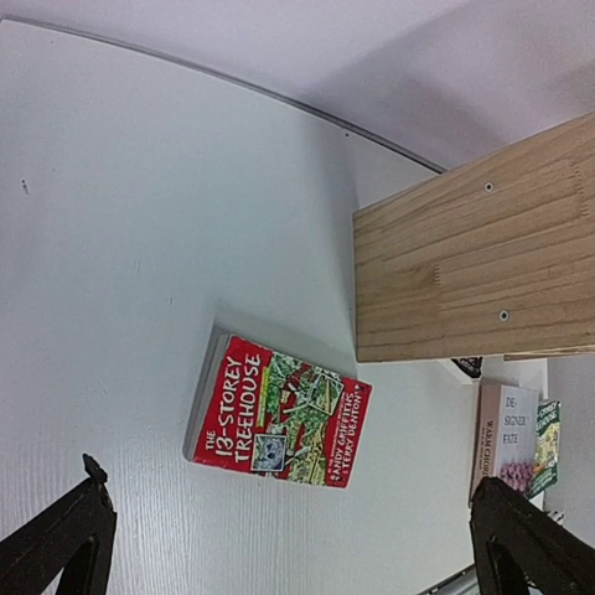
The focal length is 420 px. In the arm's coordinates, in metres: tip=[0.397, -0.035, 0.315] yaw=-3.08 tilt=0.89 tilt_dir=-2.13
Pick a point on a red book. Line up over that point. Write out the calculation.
Red book: at (278, 415)
Where the gripper would land: (94, 416)
Gap right in the image ~ 0.184 m
Gap up in the image ~ 0.005 m
Image right, in the arm's axes = (cos(yaw), sin(yaw)) = (cos(-3.08), sin(-3.08)) = (-0.998, -0.062)
Image up, in the arm's axes = (-sin(yaw), cos(yaw)) = (0.062, -0.998)
Move = gap right * image right + gap up * image up = 0.184 * (-0.998, -0.062) + 0.005 * (0.062, -0.998) = (-0.183, -0.016) m
Goal = tip + move = (0.397, -0.035) + (-0.183, -0.016) = (0.214, -0.051) m
Distance to move = sqrt((-0.183)**2 + (-0.016)**2) = 0.184 m
Lined up before moving (within 0.02 m)? 0.184 >= 0.02, so no
